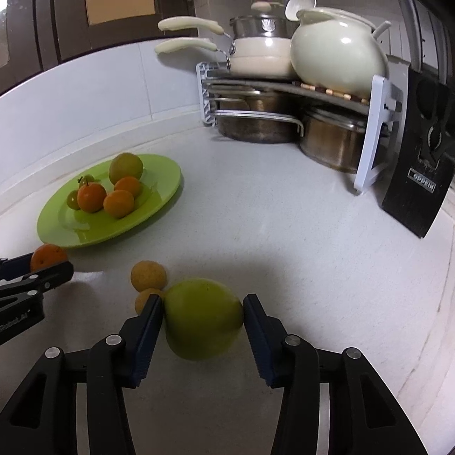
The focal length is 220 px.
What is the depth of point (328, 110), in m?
0.25
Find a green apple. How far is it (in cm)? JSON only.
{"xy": [202, 310], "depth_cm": 9.9}
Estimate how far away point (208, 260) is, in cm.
19.1
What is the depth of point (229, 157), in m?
0.34
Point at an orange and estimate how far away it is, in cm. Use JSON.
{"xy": [118, 203], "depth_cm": 22.3}
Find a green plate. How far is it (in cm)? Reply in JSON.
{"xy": [62, 226], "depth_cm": 24.0}
